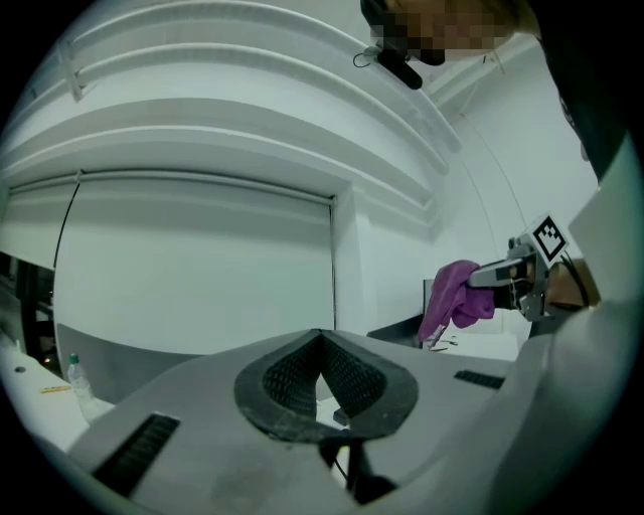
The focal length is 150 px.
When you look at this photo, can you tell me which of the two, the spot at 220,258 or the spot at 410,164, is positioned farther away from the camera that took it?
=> spot at 410,164
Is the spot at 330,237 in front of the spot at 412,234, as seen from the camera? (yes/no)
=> yes
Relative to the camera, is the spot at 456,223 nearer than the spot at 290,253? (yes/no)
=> no
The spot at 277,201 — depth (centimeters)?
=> 82.1
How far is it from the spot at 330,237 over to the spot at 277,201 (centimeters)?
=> 38.6
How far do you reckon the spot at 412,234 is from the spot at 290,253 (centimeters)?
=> 94.5
